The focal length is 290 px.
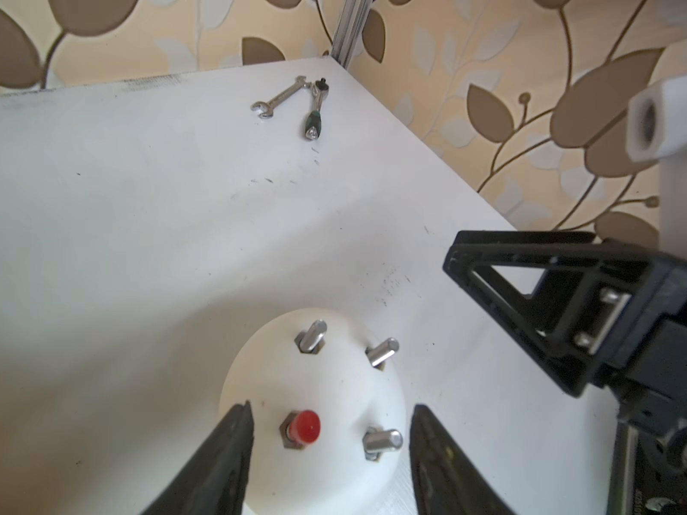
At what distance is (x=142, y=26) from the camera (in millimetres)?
352

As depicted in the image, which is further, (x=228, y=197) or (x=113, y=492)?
(x=228, y=197)

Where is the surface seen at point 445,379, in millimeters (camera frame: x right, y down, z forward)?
(105, 119, 306)

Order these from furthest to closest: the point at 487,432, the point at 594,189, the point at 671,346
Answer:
1. the point at 594,189
2. the point at 487,432
3. the point at 671,346

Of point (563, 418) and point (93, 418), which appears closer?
point (93, 418)

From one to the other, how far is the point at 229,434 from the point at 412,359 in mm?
255

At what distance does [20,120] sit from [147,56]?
17.1 centimetres

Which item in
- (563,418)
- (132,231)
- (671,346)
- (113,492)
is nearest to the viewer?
(671,346)

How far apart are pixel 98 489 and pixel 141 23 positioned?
46.1 cm

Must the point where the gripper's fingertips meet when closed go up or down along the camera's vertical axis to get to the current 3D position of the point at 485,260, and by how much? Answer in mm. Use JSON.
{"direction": "up", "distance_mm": 49}

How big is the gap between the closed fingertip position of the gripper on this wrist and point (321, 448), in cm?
5.2

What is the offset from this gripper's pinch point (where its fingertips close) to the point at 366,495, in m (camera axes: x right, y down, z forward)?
(0.015, 0.060, 0.047)

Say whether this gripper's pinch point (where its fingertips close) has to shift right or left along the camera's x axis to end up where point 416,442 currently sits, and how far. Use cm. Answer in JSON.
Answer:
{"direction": "right", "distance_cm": 2.6}

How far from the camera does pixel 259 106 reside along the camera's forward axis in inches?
16.57

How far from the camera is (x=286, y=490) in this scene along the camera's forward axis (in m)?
0.130

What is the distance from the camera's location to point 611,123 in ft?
1.402

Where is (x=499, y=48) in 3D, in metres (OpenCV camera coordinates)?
(0.249, -0.315, 0.472)

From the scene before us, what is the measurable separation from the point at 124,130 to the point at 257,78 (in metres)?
0.226

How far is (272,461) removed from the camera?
13.1 cm

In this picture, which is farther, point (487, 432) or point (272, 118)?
point (272, 118)

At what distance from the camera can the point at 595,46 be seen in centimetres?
40.5

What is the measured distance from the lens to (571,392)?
136 mm

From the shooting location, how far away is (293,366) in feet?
0.489

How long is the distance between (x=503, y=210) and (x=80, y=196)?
2.103 feet

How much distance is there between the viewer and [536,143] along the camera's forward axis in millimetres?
494

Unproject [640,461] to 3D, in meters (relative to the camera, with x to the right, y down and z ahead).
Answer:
(0.331, 0.213, 0.336)

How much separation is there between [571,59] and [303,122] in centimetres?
39.6
